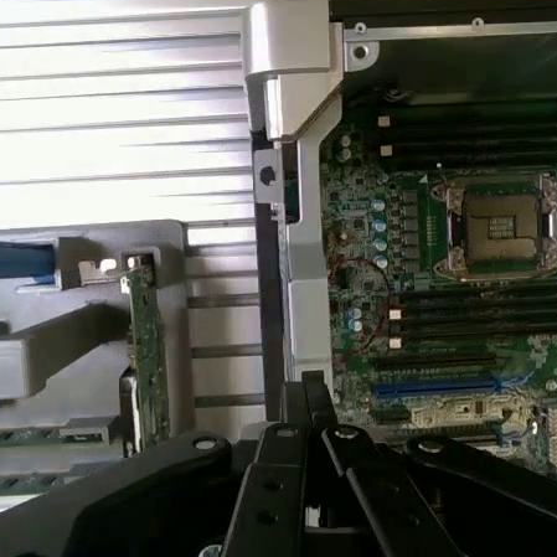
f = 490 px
Q: Judging by the image, how wide do you think the CPU socket is? Reply in plain English.
A: The width of the CPU socket is 7.8 cm.
Q: depth from camera for the CPU socket
Reply in plain English.
A: The CPU socket has a depth from the camera of 35.6 cm.
